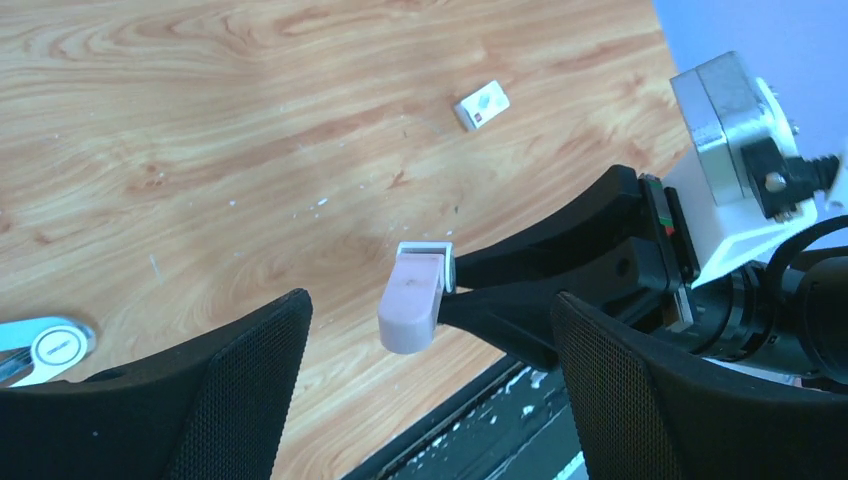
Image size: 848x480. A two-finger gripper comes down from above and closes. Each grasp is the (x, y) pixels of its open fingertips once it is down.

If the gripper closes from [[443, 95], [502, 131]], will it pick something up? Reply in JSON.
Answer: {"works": true}

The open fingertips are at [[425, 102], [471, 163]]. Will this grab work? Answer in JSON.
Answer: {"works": false, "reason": "misses"}

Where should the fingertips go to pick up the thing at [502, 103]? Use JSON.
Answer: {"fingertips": [[466, 86], [492, 129]]}

